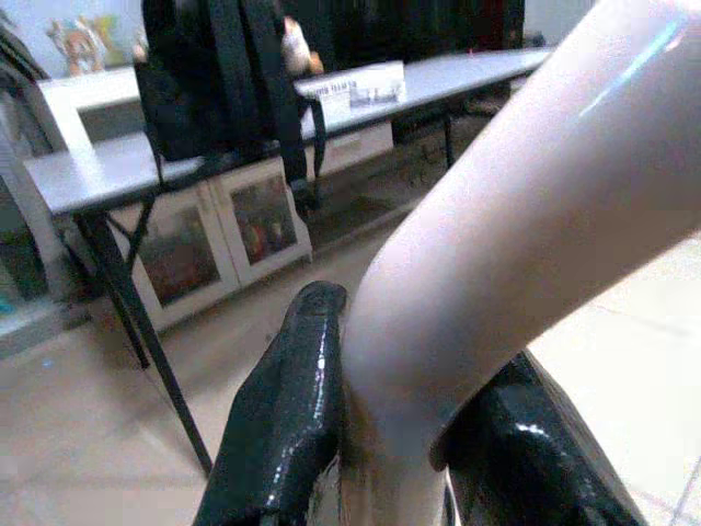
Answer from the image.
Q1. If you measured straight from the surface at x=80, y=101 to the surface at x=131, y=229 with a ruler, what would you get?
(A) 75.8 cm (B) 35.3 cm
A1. B

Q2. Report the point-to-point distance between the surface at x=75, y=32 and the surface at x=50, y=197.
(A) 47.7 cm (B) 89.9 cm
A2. B

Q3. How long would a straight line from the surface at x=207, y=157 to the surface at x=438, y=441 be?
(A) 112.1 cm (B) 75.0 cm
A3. B

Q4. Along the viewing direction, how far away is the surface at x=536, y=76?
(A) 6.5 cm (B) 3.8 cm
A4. A

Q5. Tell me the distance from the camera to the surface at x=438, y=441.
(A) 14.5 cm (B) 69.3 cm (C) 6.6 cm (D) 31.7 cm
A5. C

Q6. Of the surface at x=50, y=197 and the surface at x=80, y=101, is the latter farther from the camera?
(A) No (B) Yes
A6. B

